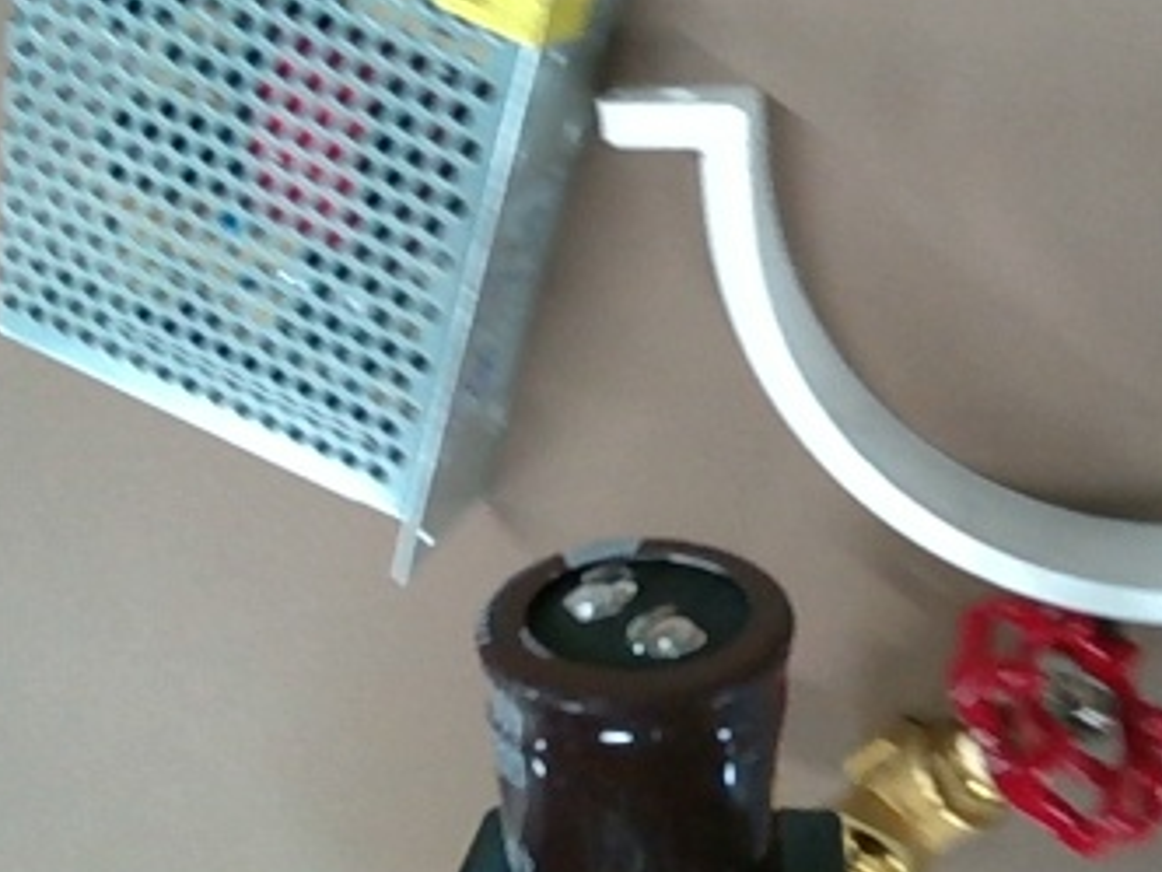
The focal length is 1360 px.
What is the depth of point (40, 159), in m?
0.253
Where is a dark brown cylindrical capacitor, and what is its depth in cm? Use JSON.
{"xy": [635, 845], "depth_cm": 11.9}
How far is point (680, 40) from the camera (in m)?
0.248
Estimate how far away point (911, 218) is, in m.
0.250
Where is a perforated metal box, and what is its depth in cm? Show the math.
Location: (274, 145)
Endpoints: (6, 80), (551, 237)
Span in the image = sqrt((551 - 6)^2 + (237 - 80)^2) = 567 px
Real span: about 10.2 cm
Depth = focal length * real span / span in the image = 1360 * 10.2 / 567 = 24.5 cm
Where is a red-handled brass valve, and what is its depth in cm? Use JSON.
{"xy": [1030, 740], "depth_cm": 23.9}
